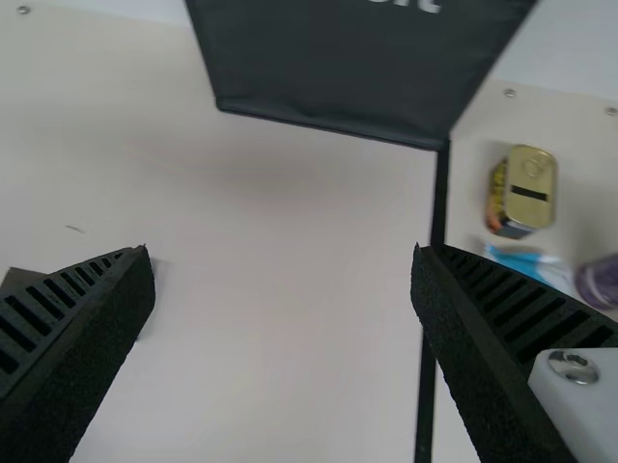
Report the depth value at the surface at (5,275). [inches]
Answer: About 15.9in from the camera.
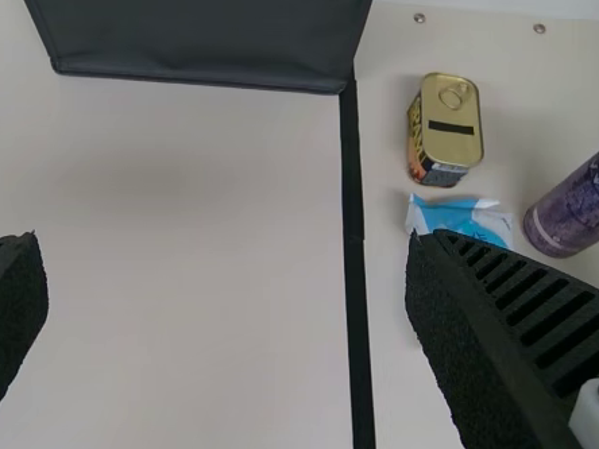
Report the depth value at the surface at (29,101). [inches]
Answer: About 19.3in from the camera.
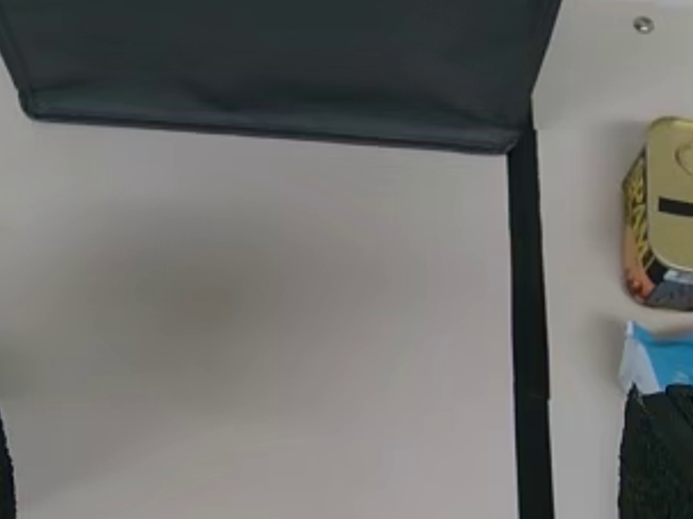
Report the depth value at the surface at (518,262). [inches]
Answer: About 19.9in from the camera.
